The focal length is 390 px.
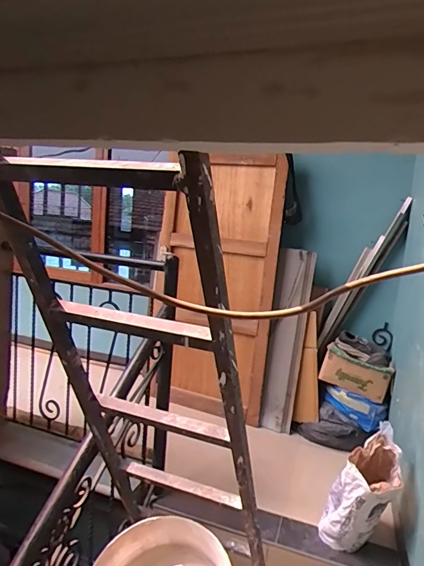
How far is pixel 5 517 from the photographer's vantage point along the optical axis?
2196 mm

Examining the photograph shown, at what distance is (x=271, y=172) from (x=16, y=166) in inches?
75.56

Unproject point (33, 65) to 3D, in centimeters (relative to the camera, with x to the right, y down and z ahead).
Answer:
(-16.5, -20.3, 35.6)

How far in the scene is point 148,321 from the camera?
0.860 m

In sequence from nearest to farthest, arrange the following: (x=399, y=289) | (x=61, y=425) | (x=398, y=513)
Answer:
(x=398, y=513) → (x=61, y=425) → (x=399, y=289)

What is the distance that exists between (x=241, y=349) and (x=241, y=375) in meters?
0.161

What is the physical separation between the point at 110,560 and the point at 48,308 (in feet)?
1.822

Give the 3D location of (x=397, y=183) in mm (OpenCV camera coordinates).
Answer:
(1108, -594, 2235)

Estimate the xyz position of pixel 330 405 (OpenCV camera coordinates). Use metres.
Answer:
(0.721, 0.736, 2.361)

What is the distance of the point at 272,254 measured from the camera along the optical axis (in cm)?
245.6

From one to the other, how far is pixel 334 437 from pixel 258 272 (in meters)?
1.081

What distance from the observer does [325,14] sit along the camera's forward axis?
0.235 m

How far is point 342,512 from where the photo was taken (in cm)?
154.0

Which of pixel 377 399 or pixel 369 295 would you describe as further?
pixel 369 295

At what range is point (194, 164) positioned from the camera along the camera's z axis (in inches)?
21.99

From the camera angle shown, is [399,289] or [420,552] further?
[399,289]

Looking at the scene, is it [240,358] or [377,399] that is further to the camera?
[240,358]

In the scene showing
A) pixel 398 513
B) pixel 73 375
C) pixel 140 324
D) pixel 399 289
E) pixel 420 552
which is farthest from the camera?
pixel 399 289

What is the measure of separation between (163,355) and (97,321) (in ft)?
2.863

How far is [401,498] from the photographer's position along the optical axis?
1.610 meters

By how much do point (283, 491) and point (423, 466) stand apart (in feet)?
3.711

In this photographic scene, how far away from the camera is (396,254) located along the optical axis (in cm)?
238.3

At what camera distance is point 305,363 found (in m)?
2.474
